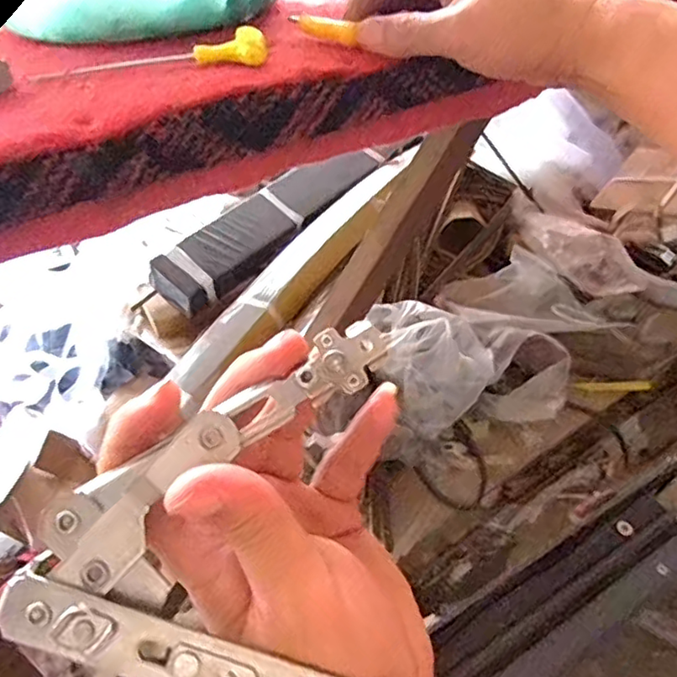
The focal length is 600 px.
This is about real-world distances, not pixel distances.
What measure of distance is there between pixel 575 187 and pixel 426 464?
36.76 inches

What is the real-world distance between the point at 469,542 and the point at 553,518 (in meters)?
0.170

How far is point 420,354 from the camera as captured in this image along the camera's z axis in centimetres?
86.5

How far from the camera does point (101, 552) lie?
0.206m

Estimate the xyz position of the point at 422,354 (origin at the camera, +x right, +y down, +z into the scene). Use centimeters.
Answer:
(12.0, 2.3, 85.6)

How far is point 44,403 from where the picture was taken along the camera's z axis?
1.142m

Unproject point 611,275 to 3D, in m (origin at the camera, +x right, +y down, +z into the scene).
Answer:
(0.493, -0.113, 1.082)

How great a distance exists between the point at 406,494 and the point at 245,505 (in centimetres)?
65.8

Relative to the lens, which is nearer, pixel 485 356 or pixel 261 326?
pixel 485 356

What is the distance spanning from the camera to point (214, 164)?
36.0cm

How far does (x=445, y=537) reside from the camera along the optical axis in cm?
100.9

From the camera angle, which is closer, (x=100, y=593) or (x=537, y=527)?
(x=100, y=593)

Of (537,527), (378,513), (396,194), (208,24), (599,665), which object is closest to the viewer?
(208,24)

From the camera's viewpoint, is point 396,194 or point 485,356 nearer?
point 396,194

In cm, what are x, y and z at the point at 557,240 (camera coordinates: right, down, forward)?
(38.9, -17.4, 106.8)

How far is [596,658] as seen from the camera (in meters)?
0.882

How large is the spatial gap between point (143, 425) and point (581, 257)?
981 millimetres

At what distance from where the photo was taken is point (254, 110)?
14.09 inches

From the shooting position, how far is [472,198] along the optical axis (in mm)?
1214

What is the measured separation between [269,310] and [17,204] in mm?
710

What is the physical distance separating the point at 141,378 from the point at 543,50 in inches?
42.04

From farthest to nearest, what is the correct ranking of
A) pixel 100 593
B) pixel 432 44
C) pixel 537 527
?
1. pixel 537 527
2. pixel 432 44
3. pixel 100 593

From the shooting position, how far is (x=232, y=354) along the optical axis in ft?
3.281
